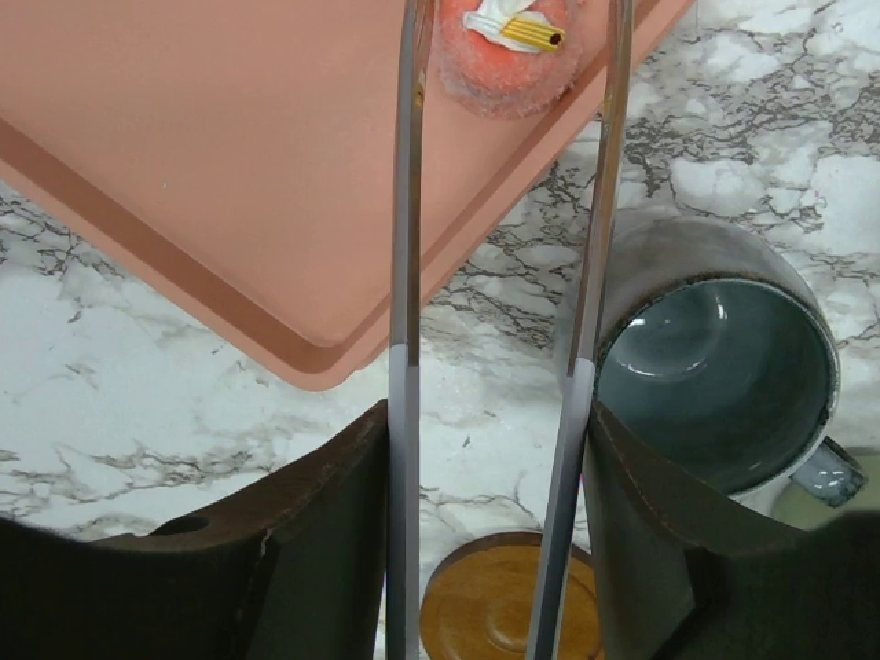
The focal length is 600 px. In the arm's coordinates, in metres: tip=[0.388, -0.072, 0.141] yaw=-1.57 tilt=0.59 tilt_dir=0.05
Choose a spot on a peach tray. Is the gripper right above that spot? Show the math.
Peach tray: pixel (184, 120)
Spot straight below the gripper: (510, 301)
Error right in the image: about -0.126 m
Error up in the image: about 0.076 m
Image right, in the arm's axes = (cos(yaw), sin(yaw)) = (cos(-1.57), sin(-1.57)) = (0.001, -1.000)
Image up, in the arm's axes = (-sin(yaw), cos(yaw)) = (1.000, 0.001)
Move = error right * image right + error up * image up = -0.126 * (0.001, -1.000) + 0.076 * (1.000, 0.001) = (0.076, 0.126) m
New position = tip + move = (0.388, -0.072) + (0.076, 0.126) = (0.464, 0.054) m
Distance to move = sqrt(0.076^2 + 0.126^2) = 0.147 m
Lined up (within 0.02 m)? 0.147 >= 0.02, so no
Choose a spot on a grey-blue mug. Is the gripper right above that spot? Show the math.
Grey-blue mug: pixel (718, 351)
Spot straight below the gripper: (510, 301)
Error right in the image: about 0.091 m
Error up in the image: about -0.020 m
Image right, in the arm's axes = (cos(yaw), sin(yaw)) = (cos(-1.57), sin(-1.57)) = (0.001, -1.000)
Image up, in the arm's axes = (-sin(yaw), cos(yaw)) = (1.000, 0.001)
Move = error right * image right + error up * image up = 0.091 * (0.001, -1.000) + (-0.020) * (1.000, 0.001) = (-0.020, -0.091) m
New position = tip + move = (0.388, -0.072) + (-0.020, -0.091) = (0.368, -0.163) m
Distance to move = sqrt((-0.020)^2 + (-0.091)^2) = 0.093 m
Lined up (within 0.02 m)? 0.093 >= 0.02, so no
